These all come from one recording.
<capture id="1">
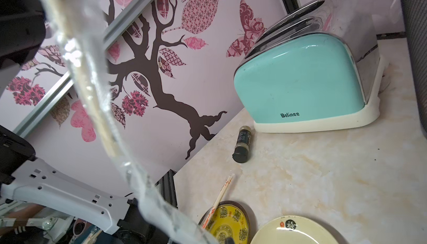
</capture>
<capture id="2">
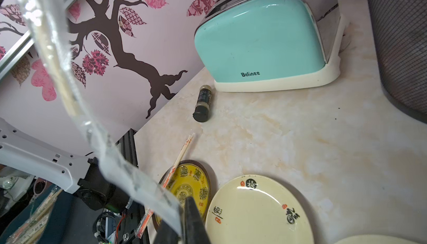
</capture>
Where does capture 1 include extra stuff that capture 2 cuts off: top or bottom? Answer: Top
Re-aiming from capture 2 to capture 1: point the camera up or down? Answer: Up
